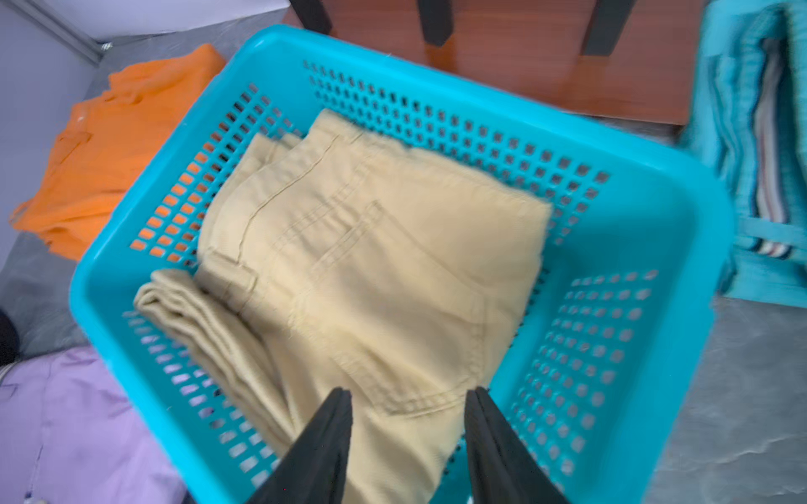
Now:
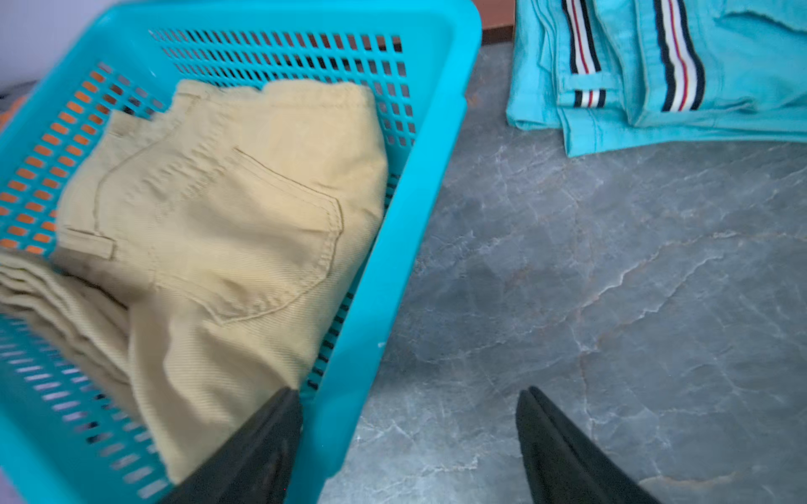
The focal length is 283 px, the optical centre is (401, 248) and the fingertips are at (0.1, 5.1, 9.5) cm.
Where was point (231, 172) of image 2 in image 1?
[371, 231]
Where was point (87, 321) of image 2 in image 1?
[248, 366]
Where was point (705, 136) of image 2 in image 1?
out of view
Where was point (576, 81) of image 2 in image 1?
[758, 226]
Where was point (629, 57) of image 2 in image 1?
out of view
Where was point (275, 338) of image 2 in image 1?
[433, 443]
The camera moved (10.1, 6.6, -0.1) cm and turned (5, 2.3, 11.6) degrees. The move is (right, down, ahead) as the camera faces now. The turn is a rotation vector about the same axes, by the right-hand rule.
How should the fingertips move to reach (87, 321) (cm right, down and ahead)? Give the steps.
Match in image 1: (248, 366)
Lens distortion: small
With the camera's turn undone = (248, 366) rotated by (-5, -2.3, -11.6) degrees = (257, 431)
Shift in x = 257 - 87 = 170 px
Pixels from centre = 257 - 401 = -144 px
Depth = (focal length · move right - pixels from centre · move ahead) / shift = (283 · 10.1 - (-144) · (-0.1)) / 170 = (2858.3 - 14.4) / 170 = 2843.9 / 170 = 16.7 cm
Right of the camera ≈ -18.7 cm
Down from the camera ≈ 4.1 cm
Offset = (right, down, depth) - fingertips = (-18.7, 4.1, 16.7) - (0.1, 5.1, 9.5) = (-18.8, -1.0, 7.2) cm
Between the fingers? no
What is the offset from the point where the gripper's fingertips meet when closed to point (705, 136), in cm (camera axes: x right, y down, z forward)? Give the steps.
Match in image 1: out of view, so can't triangulate
Estimated depth ≈ 18.6 cm
Right of the camera ≈ 20.0 cm
Down from the camera ≈ -6.9 cm
Offset = (right, down, depth) - fingertips = (20.0, -6.9, 18.6) - (0.1, 5.1, 9.5) = (19.9, -12.0, 9.1) cm
Between the fingers? no
